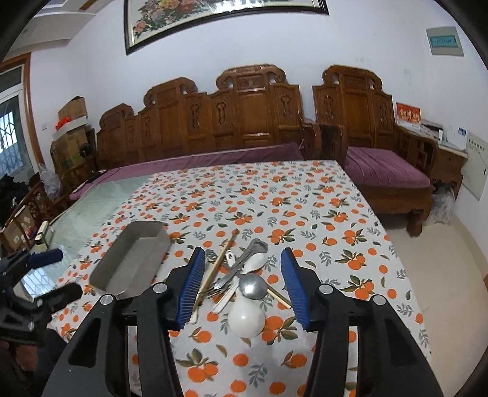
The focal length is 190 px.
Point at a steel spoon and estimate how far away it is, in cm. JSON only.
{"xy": [252, 287], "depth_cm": 28.9}
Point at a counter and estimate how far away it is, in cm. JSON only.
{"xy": [305, 214], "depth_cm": 45.0}
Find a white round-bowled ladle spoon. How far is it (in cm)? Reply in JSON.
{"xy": [246, 319], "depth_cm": 23.7}
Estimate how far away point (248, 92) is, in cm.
122.0
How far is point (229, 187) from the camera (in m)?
0.62
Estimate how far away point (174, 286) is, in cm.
7.8
